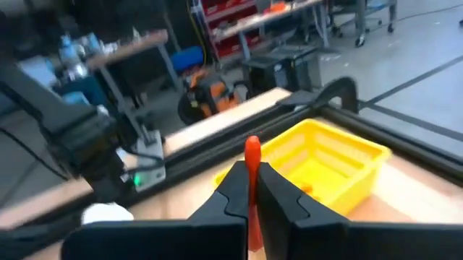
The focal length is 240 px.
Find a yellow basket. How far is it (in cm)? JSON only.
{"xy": [329, 160], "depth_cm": 29.6}
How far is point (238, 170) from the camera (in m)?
0.094
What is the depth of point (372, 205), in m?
0.242
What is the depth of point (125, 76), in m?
3.210
